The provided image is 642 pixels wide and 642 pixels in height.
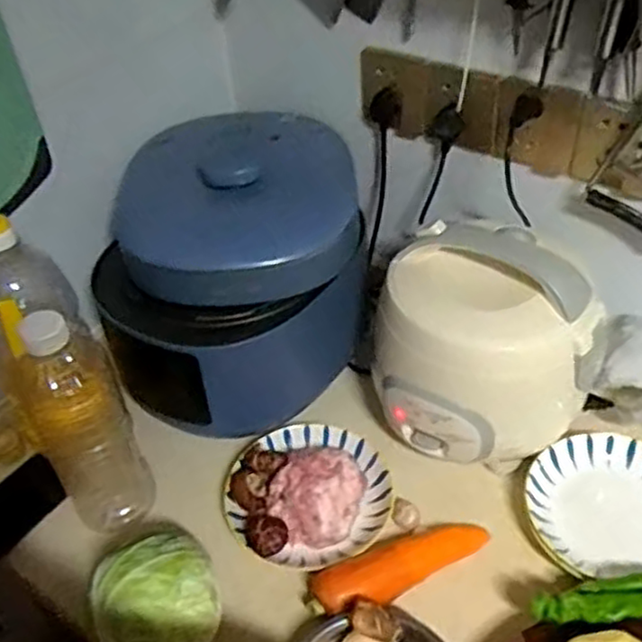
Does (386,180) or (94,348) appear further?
(386,180)

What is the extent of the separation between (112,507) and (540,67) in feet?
2.044

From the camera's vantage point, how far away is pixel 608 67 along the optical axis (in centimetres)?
66.6

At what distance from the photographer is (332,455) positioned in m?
0.748

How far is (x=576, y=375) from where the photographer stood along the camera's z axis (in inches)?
27.67

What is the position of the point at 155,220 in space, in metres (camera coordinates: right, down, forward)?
(-0.185, -0.113, 0.800)

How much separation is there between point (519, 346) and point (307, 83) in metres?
0.525

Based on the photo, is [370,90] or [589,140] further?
[370,90]

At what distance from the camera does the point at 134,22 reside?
833 millimetres

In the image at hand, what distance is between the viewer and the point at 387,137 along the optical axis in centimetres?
86.9

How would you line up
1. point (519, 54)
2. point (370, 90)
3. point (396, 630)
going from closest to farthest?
point (396, 630), point (519, 54), point (370, 90)

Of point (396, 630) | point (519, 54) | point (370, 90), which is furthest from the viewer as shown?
point (370, 90)

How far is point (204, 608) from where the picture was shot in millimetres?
617

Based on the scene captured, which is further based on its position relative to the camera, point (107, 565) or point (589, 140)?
point (589, 140)

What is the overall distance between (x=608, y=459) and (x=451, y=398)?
0.635 ft

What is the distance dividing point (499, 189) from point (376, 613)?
0.459m

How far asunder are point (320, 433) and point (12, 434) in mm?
358

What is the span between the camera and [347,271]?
0.751m

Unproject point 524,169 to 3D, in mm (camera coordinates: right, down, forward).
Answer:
(223, -166, 795)

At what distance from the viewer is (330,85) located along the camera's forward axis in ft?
3.285

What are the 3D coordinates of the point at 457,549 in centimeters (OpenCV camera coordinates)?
(13.5, 22.6, 71.4)

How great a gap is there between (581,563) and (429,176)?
457 mm

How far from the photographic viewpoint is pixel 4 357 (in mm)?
789
